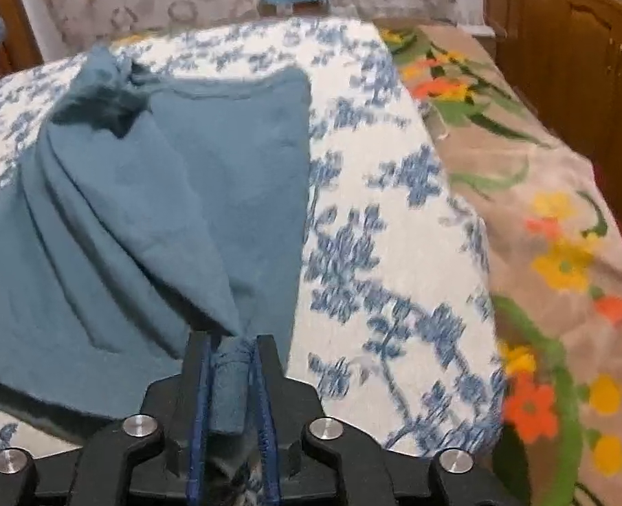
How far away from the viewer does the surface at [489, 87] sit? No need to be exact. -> The camera sees the surface at [489, 87] at a depth of 870 millimeters.
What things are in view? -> A black gripper, a blue garment, a white and blue floral cloth, a tan floral fabric and brown wooden furniture are in view.
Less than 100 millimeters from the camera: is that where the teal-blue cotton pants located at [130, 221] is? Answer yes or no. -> no
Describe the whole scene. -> A black two-fingered gripper pinches part of a dusty blue garment lying on a white cloth with a blue floral pattern. To the right is a tan fabric with orange and yellow flowers and green leaves. Brown wooden furniture stands in the upper right background.
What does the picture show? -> A gripper is holding a blue piece of clothing over a blue and white floral cloth.
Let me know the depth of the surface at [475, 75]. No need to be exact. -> Measured from the camera, the surface at [475, 75] is 925 millimeters away.
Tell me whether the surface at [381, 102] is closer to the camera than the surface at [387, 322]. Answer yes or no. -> no
